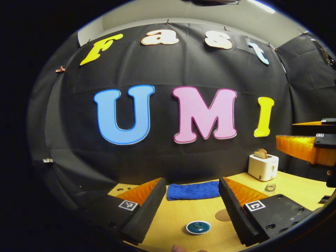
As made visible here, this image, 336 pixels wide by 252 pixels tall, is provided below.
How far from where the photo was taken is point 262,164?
44.1cm

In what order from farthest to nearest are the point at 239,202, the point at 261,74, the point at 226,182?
the point at 261,74, the point at 226,182, the point at 239,202

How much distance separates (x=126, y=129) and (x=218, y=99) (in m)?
0.497

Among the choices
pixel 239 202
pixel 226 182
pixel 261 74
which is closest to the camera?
pixel 239 202

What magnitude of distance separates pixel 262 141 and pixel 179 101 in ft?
2.016

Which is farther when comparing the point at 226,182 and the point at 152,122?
the point at 152,122

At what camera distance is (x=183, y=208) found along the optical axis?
0.399 m

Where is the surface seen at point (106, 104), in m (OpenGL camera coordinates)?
(-0.316, 0.118, -0.501)

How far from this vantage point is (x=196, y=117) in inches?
21.49

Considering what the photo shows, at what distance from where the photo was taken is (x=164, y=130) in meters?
0.555

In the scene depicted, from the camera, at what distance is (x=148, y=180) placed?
24.52 inches

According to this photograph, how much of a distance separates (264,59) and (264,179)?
1016 millimetres

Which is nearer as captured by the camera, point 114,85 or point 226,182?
point 226,182

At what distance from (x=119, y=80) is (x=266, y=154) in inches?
38.50

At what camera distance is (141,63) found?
0.523 m

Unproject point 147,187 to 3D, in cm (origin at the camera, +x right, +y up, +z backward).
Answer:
(-2.8, -8.1, -11.3)

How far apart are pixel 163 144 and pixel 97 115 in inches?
15.31

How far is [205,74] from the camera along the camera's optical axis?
52.9 centimetres

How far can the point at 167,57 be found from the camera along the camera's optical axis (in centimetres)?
52.7

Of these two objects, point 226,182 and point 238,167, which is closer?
point 226,182

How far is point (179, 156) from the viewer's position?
0.578 metres

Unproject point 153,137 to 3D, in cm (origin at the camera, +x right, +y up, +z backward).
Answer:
(-7.5, -6.5, -55.8)

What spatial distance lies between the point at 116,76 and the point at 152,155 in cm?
51.0
